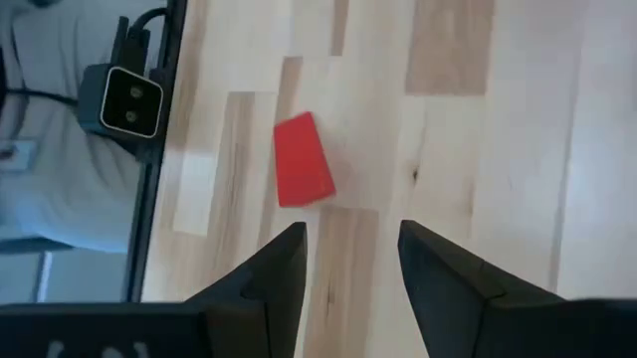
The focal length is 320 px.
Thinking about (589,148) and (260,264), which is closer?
(260,264)

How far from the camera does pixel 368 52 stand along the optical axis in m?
0.21

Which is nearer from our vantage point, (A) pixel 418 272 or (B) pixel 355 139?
(A) pixel 418 272

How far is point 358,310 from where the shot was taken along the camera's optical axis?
7.66 inches

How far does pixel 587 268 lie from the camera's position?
16.0 cm

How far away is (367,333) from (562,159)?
0.14 m

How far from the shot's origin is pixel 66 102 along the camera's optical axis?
598mm

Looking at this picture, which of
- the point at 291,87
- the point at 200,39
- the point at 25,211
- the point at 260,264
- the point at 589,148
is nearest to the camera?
the point at 260,264

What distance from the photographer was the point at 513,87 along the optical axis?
0.18 m

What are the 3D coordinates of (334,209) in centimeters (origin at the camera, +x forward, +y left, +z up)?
(20.6, -0.8, -1.7)

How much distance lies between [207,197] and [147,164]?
64 millimetres

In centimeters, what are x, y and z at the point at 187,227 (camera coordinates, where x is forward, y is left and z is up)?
(24.3, 10.2, -3.4)

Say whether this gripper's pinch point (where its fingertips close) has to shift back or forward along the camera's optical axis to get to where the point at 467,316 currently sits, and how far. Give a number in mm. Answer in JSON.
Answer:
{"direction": "back", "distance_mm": 42}

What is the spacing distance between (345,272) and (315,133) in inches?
3.59

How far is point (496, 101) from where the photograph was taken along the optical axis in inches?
7.27

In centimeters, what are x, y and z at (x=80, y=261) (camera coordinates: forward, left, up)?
(103.7, 79.1, -25.6)

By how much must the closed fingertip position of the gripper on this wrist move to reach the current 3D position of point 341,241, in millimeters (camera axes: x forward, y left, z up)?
(93, -1, -18)

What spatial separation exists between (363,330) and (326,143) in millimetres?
119

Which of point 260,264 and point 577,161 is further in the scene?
point 577,161

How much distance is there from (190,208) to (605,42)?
0.914 feet

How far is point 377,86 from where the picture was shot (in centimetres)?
21.1

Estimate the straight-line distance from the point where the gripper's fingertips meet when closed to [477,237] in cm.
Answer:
10.2

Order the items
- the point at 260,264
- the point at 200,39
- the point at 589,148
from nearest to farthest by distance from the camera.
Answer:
the point at 260,264 < the point at 589,148 < the point at 200,39

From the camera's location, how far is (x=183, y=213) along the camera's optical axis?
0.24m

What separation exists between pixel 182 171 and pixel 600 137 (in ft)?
0.87

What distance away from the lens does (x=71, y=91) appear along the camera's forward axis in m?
0.58

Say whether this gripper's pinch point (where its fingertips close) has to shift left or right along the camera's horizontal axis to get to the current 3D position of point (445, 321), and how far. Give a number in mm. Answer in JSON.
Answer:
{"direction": "right", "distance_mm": 19}
